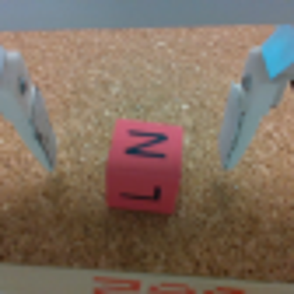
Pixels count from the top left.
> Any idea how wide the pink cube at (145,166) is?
Approximately 31 millimetres.
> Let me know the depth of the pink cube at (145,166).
About 163 millimetres from the camera.
